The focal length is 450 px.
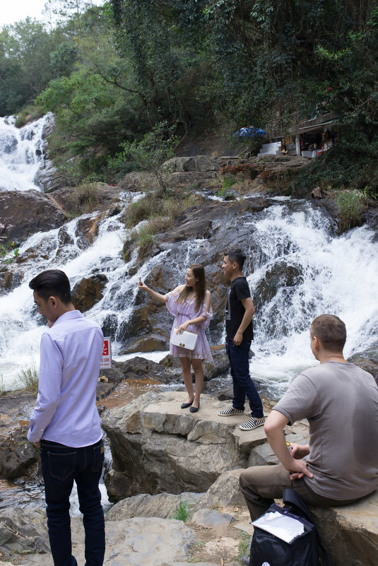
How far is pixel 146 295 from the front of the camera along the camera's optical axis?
1108 cm

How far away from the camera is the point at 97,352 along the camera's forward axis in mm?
2529

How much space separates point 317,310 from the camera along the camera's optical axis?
384 inches

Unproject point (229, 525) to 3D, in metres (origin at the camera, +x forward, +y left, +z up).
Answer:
(3.09, -0.28, -1.67)

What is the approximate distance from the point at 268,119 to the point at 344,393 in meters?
14.7

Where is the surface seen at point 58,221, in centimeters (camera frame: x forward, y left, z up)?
(1800, 522, 247)

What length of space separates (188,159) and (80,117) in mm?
8938

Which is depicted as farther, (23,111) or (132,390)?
(23,111)

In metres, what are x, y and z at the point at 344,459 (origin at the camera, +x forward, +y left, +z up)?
(2.23, -0.77, -0.88)

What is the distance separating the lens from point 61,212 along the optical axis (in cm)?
1819

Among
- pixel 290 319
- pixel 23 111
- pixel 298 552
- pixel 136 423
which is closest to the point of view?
pixel 298 552

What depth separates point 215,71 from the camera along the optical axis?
1595 cm

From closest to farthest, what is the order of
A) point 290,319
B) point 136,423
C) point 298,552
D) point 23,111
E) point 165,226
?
1. point 298,552
2. point 136,423
3. point 290,319
4. point 165,226
5. point 23,111

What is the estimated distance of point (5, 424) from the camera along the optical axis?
6.45 meters

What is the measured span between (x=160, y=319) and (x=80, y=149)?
15.6m

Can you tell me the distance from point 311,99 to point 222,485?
40.5ft

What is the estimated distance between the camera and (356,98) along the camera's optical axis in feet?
41.8

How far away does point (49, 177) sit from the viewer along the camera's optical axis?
81.0 feet

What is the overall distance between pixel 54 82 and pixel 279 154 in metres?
12.6

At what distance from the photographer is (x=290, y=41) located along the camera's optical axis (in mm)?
12727

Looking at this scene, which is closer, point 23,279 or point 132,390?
point 132,390

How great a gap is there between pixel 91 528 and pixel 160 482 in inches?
87.8

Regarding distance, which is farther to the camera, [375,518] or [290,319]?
[290,319]
